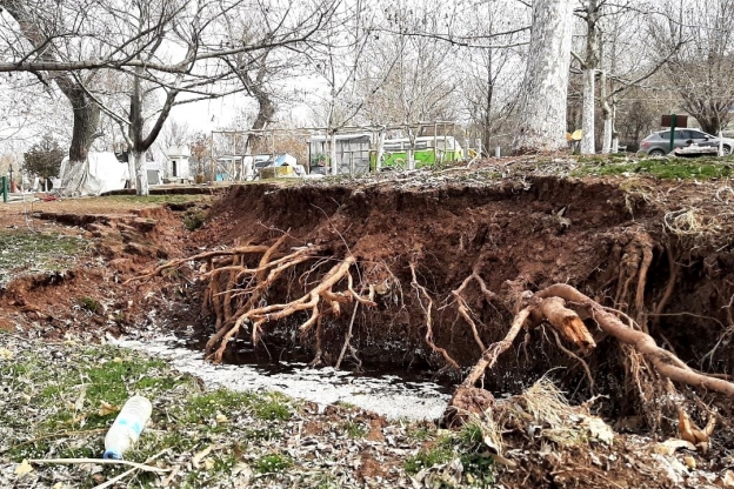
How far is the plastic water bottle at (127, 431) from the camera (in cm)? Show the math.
Edges: (145, 397), (106, 458)
True span ≈ 41.1 cm
Apparent span = √((145 − 106)² + (458 − 397)²) = 72 px
Focal length ≈ 630 px
Depth = focal length × true span / apparent span = 630 × 41.1 / 72 = 359.6 cm
